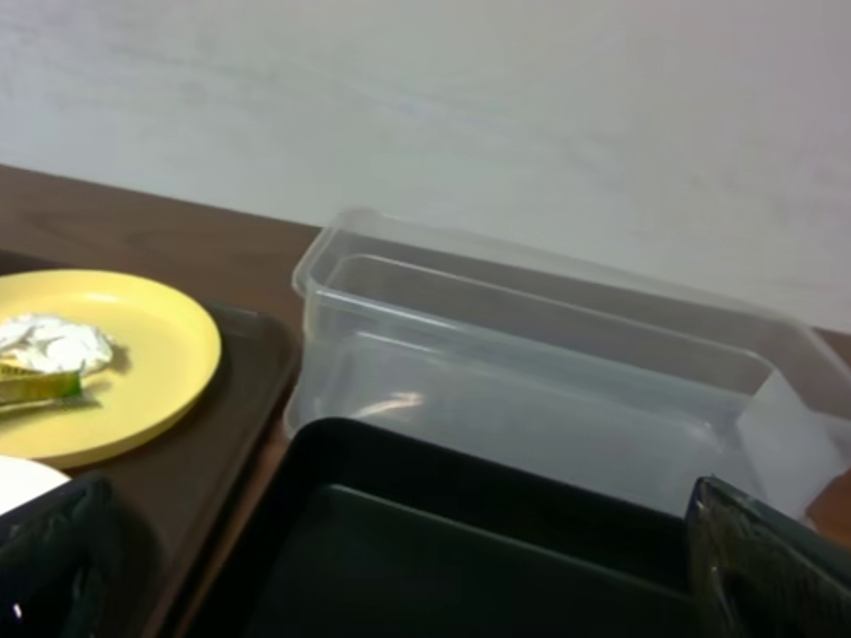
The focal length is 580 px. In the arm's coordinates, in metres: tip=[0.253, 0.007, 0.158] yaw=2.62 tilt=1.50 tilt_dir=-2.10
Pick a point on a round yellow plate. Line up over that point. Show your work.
Round yellow plate: pixel (156, 321)
Spot straight below the gripper: below the image
Offset right in the image ≈ -0.150 m
Offset up in the image ≈ 0.282 m
Image right, in the arm's axes = (cos(yaw), sin(yaw)) = (cos(2.62), sin(2.62)) = (-0.867, 0.498)
Image up, in the arm's axes = (-sin(yaw), cos(yaw)) = (-0.498, -0.867)
Move = offset right × image right + offset up × image up = -0.150 × (-0.867, 0.498) + 0.282 × (-0.498, -0.867) = (-0.010, -0.319) m
Goal = tip + move = (0.253, 0.007) + (-0.010, -0.319) = (0.243, -0.312) m
Length of the move = √((-0.010)² + (-0.319)²) = 0.319 m
Lined up before moving (within 0.02 m)? 0.319 ≥ 0.02, so no
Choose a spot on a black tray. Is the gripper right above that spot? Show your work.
Black tray: pixel (408, 541)
Spot straight below the gripper: below the image
Offset right in the image ≈ 0.029 m
Offset up in the image ≈ 0.136 m
Image right, in the arm's axes = (cos(yaw), sin(yaw)) = (cos(2.62), sin(2.62)) = (-0.867, 0.498)
Image up, in the arm's axes = (-sin(yaw), cos(yaw)) = (-0.498, -0.867)
Move = offset right × image right + offset up × image up = 0.029 × (-0.867, 0.498) + 0.136 × (-0.498, -0.867) = (-0.093, -0.103) m
Goal = tip + move = (0.253, 0.007) + (-0.093, -0.103) = (0.160, -0.096) m
Length of the move = √((-0.093)² + (-0.103)²) = 0.139 m
Lined up (within 0.02 m)? 0.139 ≥ 0.02, so no
